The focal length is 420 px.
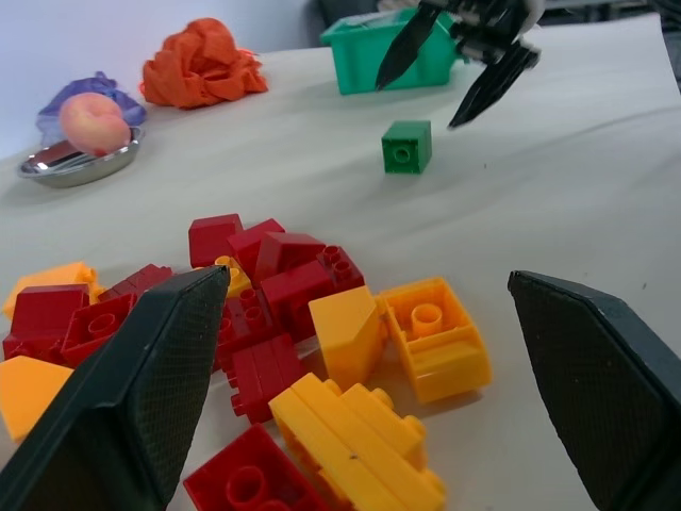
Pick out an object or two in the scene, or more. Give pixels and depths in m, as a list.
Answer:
- block (408, 146): 0.334 m

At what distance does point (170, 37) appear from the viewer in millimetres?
604

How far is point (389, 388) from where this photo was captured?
0.609ft

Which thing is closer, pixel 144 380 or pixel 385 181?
pixel 144 380

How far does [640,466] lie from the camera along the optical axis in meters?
0.062

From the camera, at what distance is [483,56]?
0.987 ft

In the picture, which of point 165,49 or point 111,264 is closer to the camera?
point 111,264

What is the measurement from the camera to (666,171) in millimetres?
288

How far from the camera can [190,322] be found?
0.077m

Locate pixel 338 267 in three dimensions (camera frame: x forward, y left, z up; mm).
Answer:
(214, 1, -5)

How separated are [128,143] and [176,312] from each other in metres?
0.518

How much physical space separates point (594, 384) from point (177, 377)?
2.81 inches

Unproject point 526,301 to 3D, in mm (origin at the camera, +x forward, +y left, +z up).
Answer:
(96, -43, -10)

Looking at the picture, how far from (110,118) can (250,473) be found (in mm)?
467

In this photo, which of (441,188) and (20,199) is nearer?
(441,188)

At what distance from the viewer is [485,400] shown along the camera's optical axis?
17.2 cm

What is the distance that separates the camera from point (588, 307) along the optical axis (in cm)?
7.4

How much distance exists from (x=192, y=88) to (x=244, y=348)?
532 millimetres
